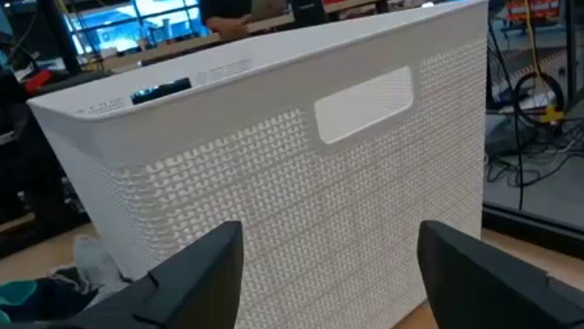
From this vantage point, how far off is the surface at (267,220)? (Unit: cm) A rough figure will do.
Roughly 22 centimeters

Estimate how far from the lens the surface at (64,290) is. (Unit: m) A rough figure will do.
Roughly 0.43 meters

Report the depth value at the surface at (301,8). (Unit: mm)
Roughly 1838 millimeters

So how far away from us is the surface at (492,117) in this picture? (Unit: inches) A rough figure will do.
Roughly 109 inches

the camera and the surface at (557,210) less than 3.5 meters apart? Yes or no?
Yes

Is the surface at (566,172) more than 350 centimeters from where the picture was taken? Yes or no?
No

